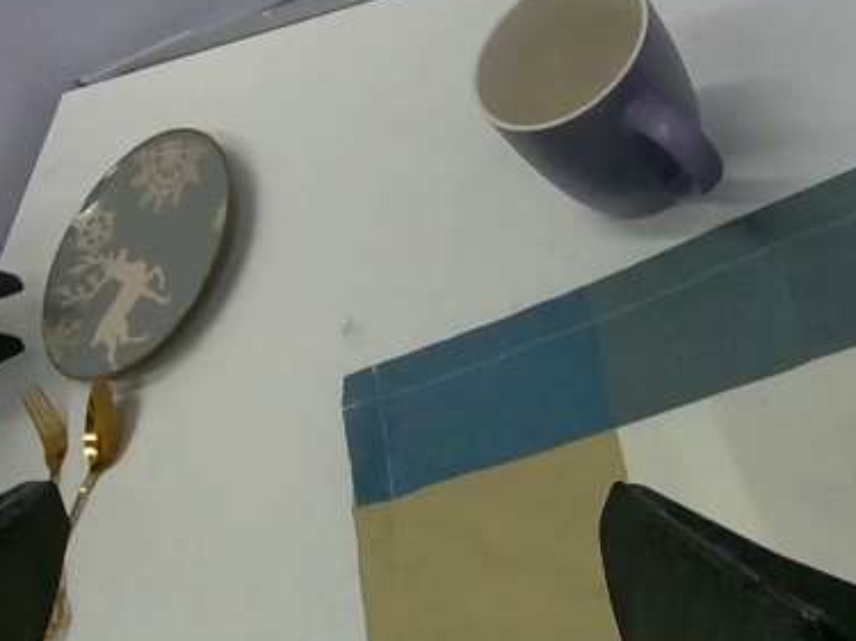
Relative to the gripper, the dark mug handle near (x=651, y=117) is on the right.
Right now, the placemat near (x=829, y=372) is 11.4 in from the gripper tips.
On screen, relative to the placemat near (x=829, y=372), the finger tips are lower.
